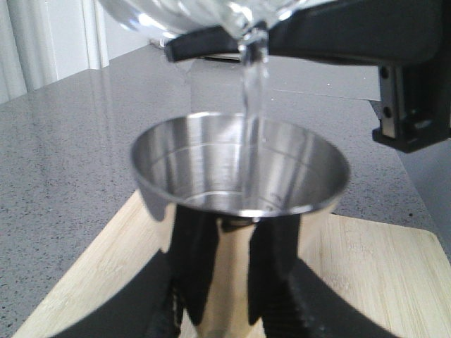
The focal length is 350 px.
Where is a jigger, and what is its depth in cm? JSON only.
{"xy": [230, 253], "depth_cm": 6.8}
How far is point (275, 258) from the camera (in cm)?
7.1
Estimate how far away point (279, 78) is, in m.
0.843
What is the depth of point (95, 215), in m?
0.332
